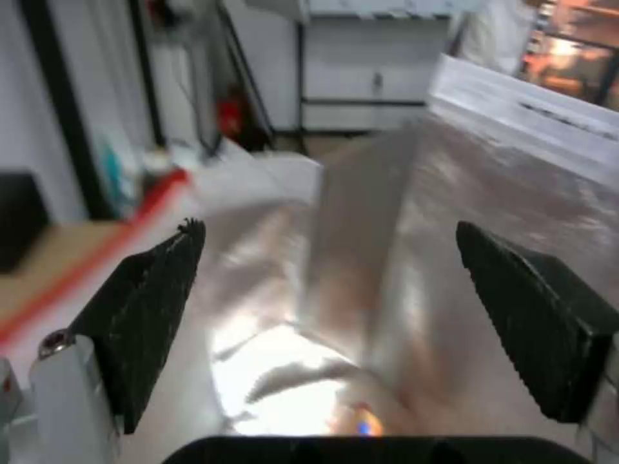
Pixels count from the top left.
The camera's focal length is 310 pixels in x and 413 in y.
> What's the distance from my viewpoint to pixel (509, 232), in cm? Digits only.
26.2
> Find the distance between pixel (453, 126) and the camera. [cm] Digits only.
25.0
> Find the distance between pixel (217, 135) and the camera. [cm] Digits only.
247.5
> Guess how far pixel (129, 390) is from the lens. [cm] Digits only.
7.6
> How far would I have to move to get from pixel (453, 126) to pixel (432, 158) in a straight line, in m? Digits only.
0.030
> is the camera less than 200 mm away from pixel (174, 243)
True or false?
True
